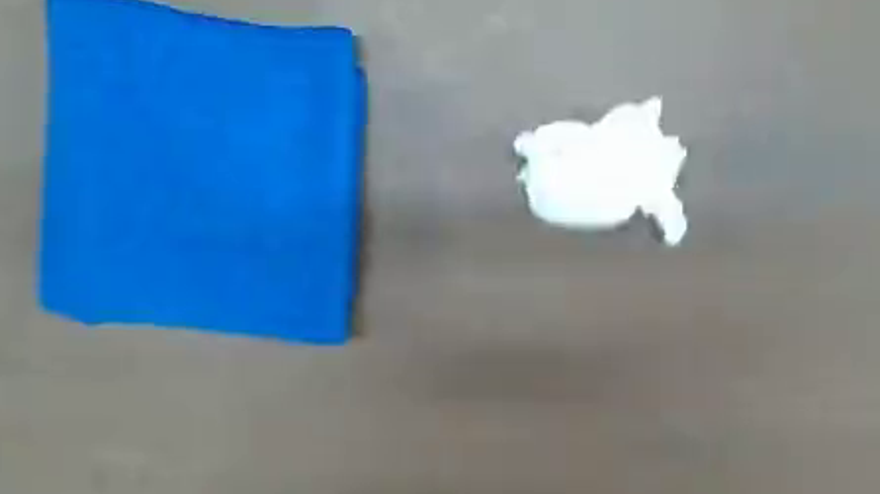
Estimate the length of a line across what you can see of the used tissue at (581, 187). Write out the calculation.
True span ≈ 9.2 cm
Edge pixels: (527, 198), (680, 168)
Span in pixels = √((680 − 527)² + (198 − 168)²) = 156 px
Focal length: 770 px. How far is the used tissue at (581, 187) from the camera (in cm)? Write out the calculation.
Depth = focal length × true span / span in pixels = 770 × 9.2 / 156 = 45.4 cm
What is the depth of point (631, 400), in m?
0.49
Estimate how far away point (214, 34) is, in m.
0.42
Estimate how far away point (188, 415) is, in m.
0.49
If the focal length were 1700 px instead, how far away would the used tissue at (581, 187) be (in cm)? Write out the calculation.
Depth = focal length × true span / span in pixels = 1700 × 9.2 / 156 = 100.3 cm
